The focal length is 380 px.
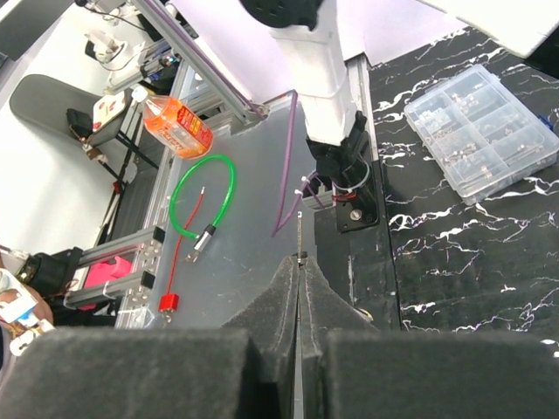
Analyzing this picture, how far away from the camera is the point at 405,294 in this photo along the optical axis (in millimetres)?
498

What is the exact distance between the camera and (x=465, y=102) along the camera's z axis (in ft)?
1.811

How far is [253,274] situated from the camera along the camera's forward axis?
66.4 centimetres

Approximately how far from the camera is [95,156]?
96.27 inches

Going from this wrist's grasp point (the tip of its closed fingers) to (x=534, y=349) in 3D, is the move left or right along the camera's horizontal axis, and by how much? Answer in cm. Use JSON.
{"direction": "right", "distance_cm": 2.0}

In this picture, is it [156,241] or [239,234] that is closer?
[239,234]

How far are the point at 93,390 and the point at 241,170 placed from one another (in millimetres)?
811

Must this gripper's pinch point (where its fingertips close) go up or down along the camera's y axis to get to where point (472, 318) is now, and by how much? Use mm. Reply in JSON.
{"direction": "down", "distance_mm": 112}

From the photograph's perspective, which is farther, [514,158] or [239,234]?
[239,234]

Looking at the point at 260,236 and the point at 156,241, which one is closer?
the point at 260,236

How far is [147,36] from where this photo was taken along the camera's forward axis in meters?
1.401

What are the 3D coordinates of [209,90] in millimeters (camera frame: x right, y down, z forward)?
(-189, -323, 1043)

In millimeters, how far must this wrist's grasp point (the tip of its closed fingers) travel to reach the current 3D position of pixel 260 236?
555

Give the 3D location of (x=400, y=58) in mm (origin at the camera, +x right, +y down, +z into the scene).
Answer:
(241, -299, 738)

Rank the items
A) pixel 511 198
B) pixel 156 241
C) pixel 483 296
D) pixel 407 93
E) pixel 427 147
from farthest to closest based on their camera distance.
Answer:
pixel 156 241
pixel 407 93
pixel 427 147
pixel 511 198
pixel 483 296

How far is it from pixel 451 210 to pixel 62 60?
2.782m

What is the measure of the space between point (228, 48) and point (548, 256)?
69.8 cm

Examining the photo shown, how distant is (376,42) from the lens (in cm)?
77.3

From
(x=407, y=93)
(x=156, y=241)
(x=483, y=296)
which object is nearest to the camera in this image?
(x=483, y=296)

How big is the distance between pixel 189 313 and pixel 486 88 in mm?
618

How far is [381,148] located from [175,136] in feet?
1.579

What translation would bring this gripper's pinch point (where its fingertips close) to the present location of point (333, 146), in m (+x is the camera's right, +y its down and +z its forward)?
(0.072, -0.106, 0.367)

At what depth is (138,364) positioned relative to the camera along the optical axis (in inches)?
1.28

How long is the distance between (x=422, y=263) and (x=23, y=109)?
2.478m

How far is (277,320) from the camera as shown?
0.268 feet

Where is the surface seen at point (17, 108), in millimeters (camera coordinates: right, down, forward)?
(-1470, -566, 2214)

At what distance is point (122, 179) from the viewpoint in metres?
2.733
